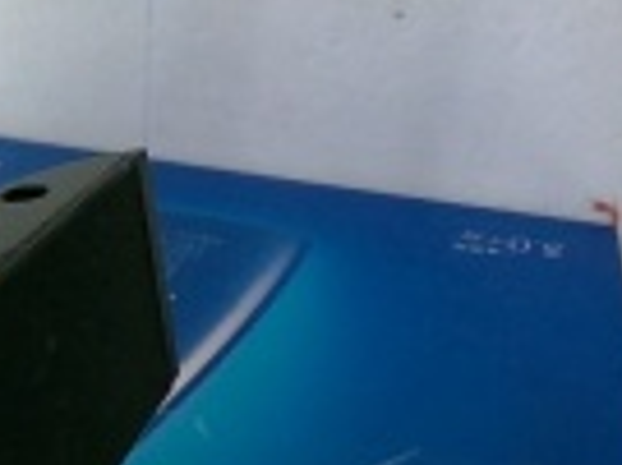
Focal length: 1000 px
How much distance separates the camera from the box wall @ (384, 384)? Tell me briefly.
8.7 inches from the camera.
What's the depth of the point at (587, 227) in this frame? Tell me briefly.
Roughly 12.2 inches.
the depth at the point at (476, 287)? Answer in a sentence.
The depth is 10.5 inches.
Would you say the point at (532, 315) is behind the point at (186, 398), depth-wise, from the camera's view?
Yes
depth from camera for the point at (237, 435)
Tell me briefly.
Roughly 7.9 inches.
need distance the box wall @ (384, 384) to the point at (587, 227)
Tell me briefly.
4.6 inches or so.
